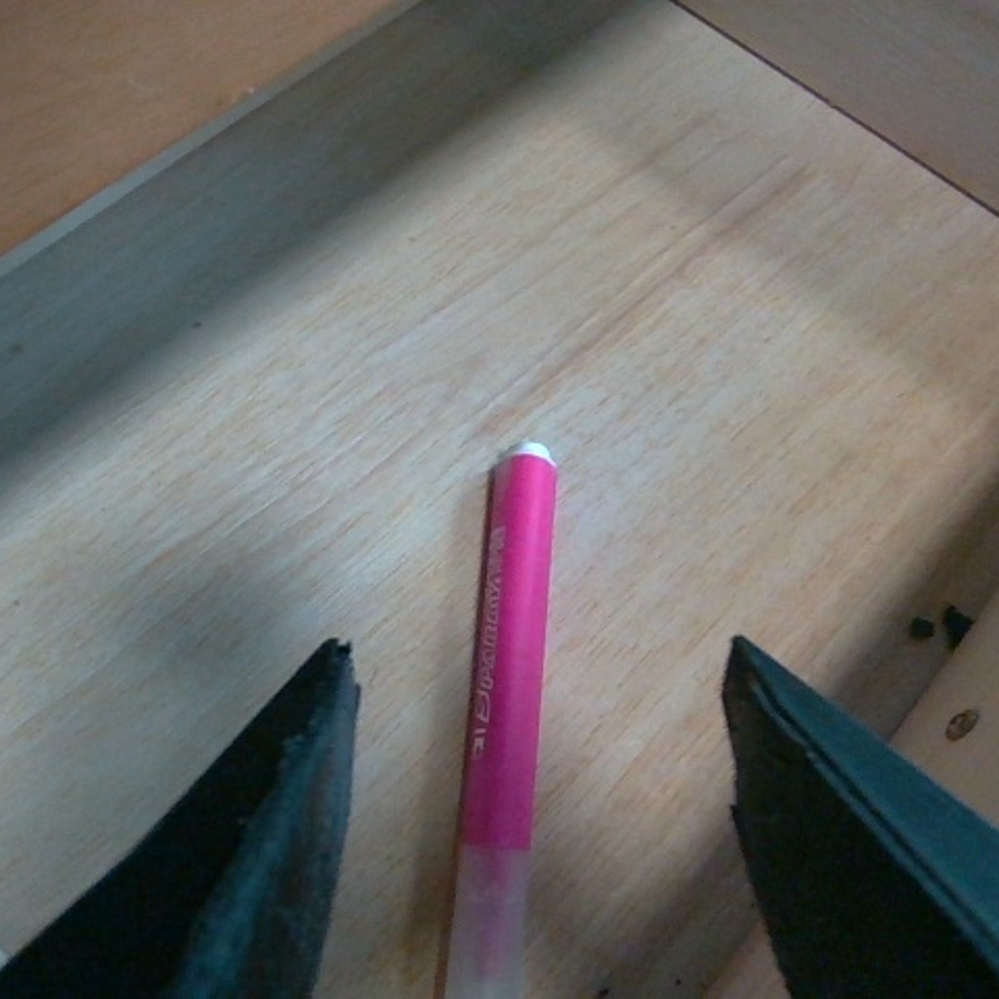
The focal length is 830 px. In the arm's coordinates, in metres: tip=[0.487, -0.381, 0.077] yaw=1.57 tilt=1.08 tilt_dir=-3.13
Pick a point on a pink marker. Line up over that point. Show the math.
Pink marker: at (510, 667)
Where the gripper would land: (488, 836)
Error right in the picture ≈ 0.005 m
Error up in the picture ≈ 0.037 m
Picture right, in the arm's axes = (cos(yaw), sin(yaw)) = (cos(1.57), sin(1.57)) = (0.001, 1.000)
Picture up, in the arm's axes = (-sin(yaw), cos(yaw)) = (-1.000, 0.001)
Move = error right × picture right + error up × picture up = 0.005 × (0.001, 1.000) + 0.037 × (-1.000, 0.001) = (-0.037, 0.005) m
New position = tip + move = (0.487, -0.381) + (-0.037, 0.005) = (0.450, -0.376) m
Distance to move = √((-0.037)² + 0.005²) = 0.037 m
Lined up already (within 0.02 m)? 0.037 ≥ 0.02, so no
